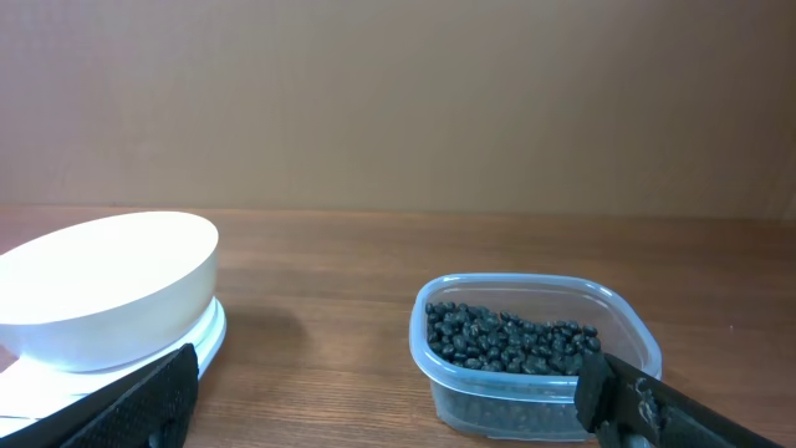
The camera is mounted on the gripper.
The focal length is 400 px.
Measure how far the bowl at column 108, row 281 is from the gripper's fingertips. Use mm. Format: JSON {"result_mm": 390}
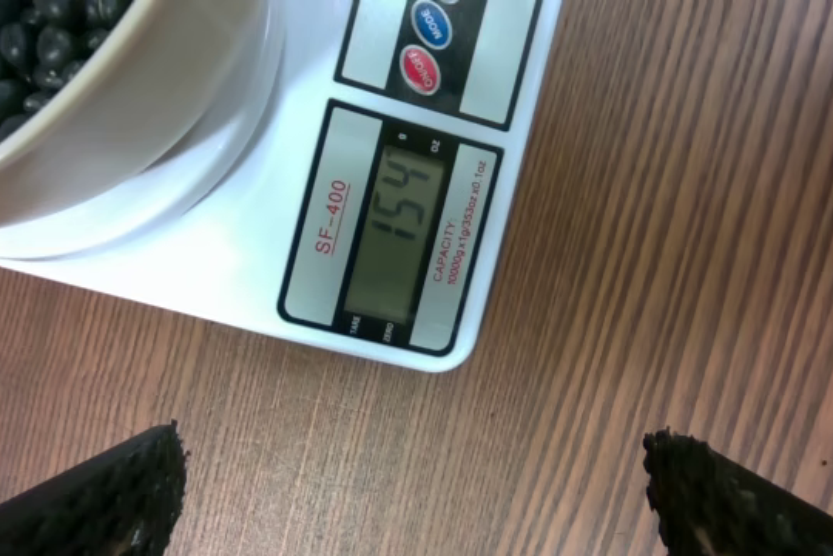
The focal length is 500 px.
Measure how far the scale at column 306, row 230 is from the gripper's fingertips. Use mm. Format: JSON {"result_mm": 82}
